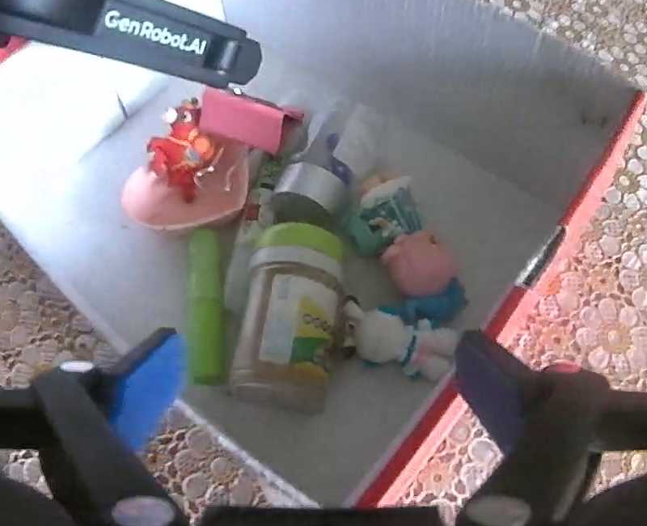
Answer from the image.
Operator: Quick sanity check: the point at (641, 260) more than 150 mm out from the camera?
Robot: Yes.
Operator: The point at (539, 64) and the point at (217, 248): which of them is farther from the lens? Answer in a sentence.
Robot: Of the point at (539, 64) and the point at (217, 248), the one with the larger depth is the point at (217, 248).
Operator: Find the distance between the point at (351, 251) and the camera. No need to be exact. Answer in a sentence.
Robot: Along the camera's viewing axis, the point at (351, 251) is 311 mm out.
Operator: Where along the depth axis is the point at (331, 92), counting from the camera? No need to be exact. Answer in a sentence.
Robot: The distance between the lens and the point at (331, 92) is 370 mm.
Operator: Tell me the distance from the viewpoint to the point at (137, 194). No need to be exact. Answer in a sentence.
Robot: The camera is separated from the point at (137, 194) by 327 mm.
